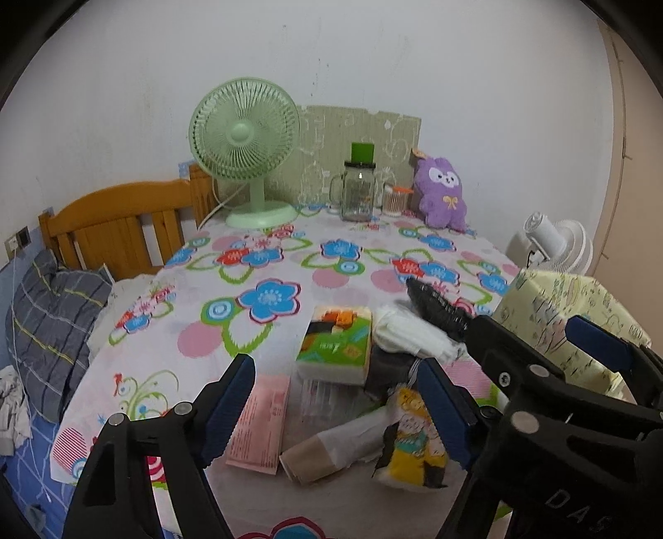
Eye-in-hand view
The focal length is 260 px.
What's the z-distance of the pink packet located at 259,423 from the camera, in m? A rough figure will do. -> 0.17 metres
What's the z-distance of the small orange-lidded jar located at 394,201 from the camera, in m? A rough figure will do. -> 0.62 metres
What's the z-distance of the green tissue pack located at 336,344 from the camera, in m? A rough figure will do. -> 0.20 metres
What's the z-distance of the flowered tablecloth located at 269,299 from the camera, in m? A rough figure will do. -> 0.32 metres
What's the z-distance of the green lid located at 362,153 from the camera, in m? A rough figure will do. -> 0.50 metres
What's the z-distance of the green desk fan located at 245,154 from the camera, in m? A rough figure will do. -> 0.40 metres
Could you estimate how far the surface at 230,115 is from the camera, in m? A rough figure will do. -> 0.35 metres
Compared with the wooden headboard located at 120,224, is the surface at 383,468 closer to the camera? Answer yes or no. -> yes
